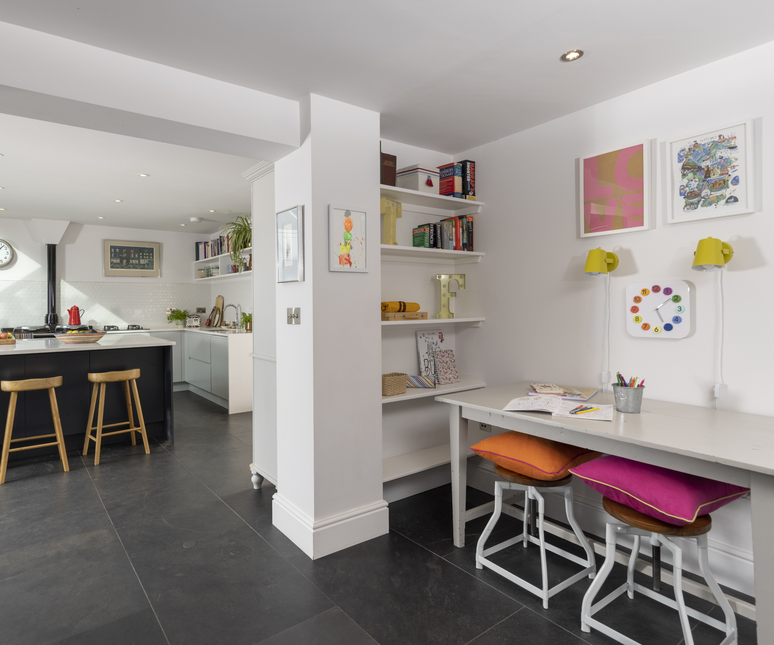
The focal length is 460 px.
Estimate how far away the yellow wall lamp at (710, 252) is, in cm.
210.9
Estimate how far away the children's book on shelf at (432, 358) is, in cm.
341.8
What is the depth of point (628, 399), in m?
2.148
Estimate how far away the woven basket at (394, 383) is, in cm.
292.4
